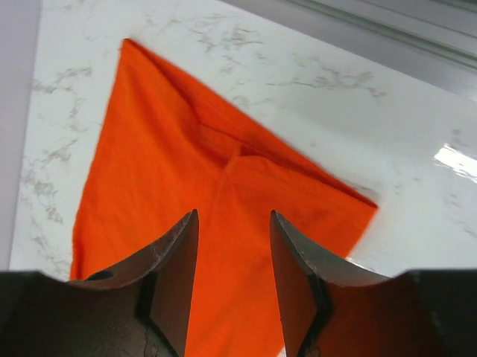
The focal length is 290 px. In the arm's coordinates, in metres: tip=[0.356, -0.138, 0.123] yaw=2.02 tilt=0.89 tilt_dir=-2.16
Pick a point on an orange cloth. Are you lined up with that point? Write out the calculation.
Orange cloth: pixel (177, 152)
Going straight down, the gripper lands at: (301, 190)
Offset right in the image ≈ -0.132 m
Offset up in the image ≈ 0.029 m
Image right, in the arm's axes = (cos(yaw), sin(yaw)) = (cos(2.02), sin(2.02)) = (-0.434, 0.901)
Image up, in the arm's axes = (-sin(yaw), cos(yaw)) = (-0.901, -0.434)
Move = offset right × image right + offset up × image up = -0.132 × (-0.434, 0.901) + 0.029 × (-0.901, -0.434) = (0.031, -0.132) m
New position = tip + move = (0.356, -0.138) + (0.031, -0.132) = (0.387, -0.270) m
Length of the move = √(0.031² + (-0.132)²) = 0.136 m
Lined up (within 0.02 m)? 0.136 ≥ 0.02, so no
